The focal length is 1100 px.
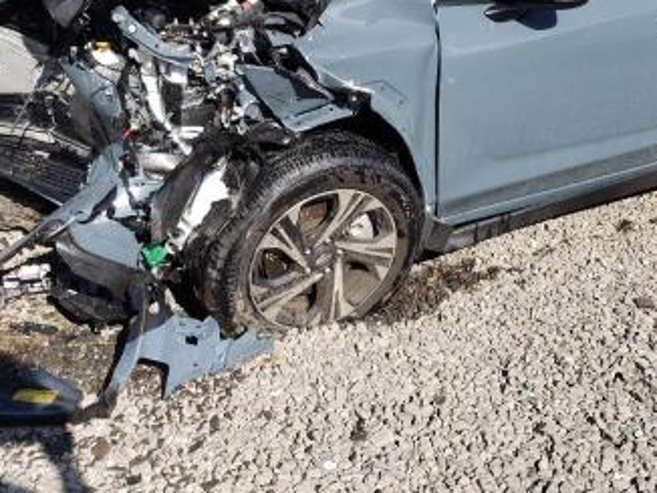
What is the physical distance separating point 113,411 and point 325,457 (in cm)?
71

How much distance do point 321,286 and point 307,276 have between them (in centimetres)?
9

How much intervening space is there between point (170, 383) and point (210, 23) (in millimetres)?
1260

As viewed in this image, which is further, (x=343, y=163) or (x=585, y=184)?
(x=585, y=184)

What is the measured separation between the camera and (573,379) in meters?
3.91

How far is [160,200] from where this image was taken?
145 inches

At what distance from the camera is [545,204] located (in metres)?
4.39

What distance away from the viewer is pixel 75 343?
401cm

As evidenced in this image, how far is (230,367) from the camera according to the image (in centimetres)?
387

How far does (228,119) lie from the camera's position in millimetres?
3763

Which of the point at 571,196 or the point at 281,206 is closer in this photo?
the point at 281,206

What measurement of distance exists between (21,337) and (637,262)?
2.56 m

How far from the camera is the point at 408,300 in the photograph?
4386 millimetres

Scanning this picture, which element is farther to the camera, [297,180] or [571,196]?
[571,196]

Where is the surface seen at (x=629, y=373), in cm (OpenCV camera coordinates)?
(109, 46, 395)

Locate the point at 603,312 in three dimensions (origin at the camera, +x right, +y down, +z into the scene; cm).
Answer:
(109, 26, 434)

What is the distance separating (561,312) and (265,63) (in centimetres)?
154

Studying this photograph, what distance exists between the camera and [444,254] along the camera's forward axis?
4.66 metres

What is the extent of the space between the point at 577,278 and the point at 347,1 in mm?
1607

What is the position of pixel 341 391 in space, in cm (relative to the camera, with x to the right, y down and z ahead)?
(5, 49, 380)

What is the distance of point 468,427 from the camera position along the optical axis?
12.0 feet
